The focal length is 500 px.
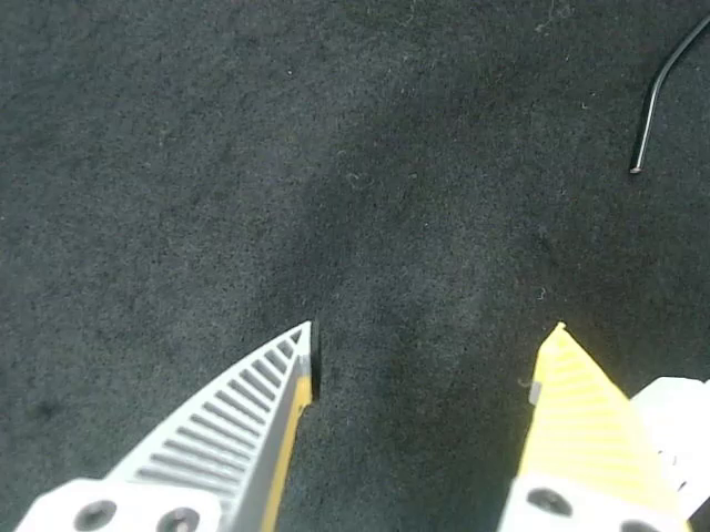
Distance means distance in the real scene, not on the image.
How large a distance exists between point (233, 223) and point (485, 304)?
92mm

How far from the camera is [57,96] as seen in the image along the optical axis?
0.590 feet

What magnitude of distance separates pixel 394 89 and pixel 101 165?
108mm

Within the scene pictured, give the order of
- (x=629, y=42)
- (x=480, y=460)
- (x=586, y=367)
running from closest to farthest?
(x=586, y=367) < (x=480, y=460) < (x=629, y=42)

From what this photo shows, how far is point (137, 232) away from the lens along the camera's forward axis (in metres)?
0.174

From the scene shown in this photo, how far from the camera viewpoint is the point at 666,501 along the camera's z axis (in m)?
0.075

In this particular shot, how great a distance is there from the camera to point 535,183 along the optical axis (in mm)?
184

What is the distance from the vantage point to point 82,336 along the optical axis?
0.168 m

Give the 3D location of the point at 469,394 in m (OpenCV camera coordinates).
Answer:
(0.043, 0.046, 0.172)

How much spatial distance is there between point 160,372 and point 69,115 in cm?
9.6

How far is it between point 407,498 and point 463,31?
0.550ft

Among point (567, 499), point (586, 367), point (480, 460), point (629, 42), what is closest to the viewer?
point (567, 499)

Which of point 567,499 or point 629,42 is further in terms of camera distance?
point 629,42

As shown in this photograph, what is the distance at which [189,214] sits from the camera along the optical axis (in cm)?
17.6

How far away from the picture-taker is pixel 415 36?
189mm

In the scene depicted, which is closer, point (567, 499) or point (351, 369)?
point (567, 499)

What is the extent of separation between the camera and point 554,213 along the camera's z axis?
183mm

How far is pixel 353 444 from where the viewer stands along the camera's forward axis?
0.550 ft

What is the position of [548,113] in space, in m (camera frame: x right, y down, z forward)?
(0.076, -0.054, 0.188)

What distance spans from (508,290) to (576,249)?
2.9cm

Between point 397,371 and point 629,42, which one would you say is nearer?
point 397,371

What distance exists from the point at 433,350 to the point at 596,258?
6.8cm

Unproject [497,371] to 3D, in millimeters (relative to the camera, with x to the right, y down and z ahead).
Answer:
(53, 39, 174)
